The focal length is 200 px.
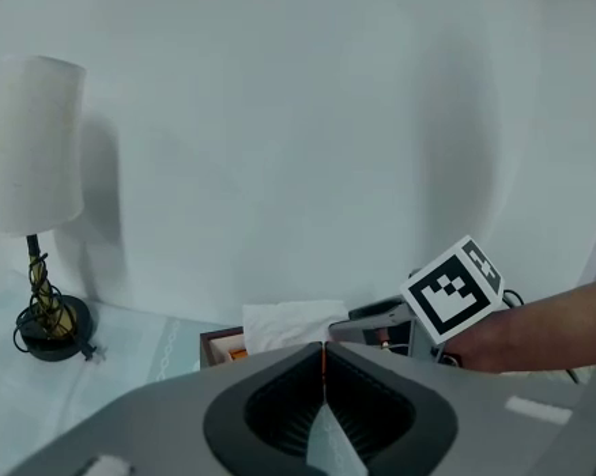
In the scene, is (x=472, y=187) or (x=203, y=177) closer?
(x=203, y=177)

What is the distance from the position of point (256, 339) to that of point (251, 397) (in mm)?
194

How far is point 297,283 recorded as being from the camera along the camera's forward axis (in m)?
0.390

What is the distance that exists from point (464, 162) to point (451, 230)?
164mm

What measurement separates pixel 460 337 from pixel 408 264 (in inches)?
11.78

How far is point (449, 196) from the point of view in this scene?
377 millimetres

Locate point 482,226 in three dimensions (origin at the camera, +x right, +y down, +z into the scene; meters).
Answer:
(0.500, -0.038, 0.430)

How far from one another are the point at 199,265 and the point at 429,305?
343mm

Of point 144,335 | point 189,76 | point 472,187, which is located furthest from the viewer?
point 472,187

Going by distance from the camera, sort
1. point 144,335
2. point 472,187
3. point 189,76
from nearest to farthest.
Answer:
point 189,76
point 144,335
point 472,187

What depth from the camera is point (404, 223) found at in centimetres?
38.3

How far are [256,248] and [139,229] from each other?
0.647ft

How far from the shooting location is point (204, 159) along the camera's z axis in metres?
0.284

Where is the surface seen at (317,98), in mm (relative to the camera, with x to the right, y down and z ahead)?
(24, -209, 275)

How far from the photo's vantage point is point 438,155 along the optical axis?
338 millimetres

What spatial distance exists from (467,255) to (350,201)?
232 millimetres

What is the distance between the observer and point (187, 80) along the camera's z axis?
0.778ft

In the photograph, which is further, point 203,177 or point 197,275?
point 197,275

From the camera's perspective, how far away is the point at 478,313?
0.118 m

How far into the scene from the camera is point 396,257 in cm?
41.2

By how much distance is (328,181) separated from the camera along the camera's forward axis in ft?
1.073

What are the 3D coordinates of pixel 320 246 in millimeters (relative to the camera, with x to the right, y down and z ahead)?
(40, 16, 370)
